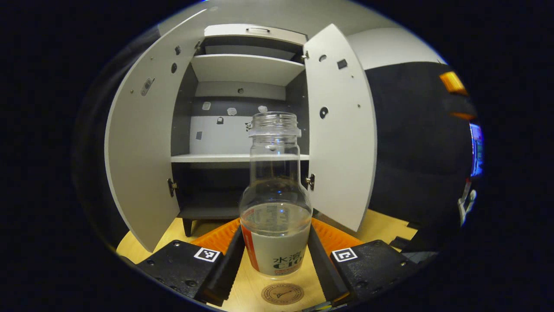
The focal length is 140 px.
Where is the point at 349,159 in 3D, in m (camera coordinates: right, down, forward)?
(0.177, 0.004, 0.298)

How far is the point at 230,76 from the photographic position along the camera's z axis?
556 mm

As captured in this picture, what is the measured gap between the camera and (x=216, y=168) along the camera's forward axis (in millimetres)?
592

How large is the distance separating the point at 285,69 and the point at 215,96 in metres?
0.370

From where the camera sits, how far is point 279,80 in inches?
24.86

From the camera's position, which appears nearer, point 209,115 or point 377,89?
point 209,115

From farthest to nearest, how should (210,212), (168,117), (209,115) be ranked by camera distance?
(209,115)
(210,212)
(168,117)

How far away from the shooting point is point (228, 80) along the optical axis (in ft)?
1.943

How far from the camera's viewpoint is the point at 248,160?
0.400 meters

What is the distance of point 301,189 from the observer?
110 mm

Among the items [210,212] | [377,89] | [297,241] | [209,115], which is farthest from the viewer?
[377,89]

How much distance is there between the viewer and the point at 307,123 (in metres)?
0.499

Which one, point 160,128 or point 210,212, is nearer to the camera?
point 160,128

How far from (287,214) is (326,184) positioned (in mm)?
317

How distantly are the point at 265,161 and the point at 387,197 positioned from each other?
1189 mm

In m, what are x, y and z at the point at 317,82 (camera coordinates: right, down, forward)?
(0.141, -0.293, 0.393)

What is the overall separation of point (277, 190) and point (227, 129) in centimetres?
60.5

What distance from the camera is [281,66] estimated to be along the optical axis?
0.484m

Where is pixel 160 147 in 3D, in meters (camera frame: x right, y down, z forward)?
(-0.295, -0.032, 0.260)

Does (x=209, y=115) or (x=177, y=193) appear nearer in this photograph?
(x=177, y=193)

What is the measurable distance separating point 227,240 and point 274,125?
4.50 inches

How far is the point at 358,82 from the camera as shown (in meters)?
0.238

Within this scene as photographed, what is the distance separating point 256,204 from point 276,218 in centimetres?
2.0
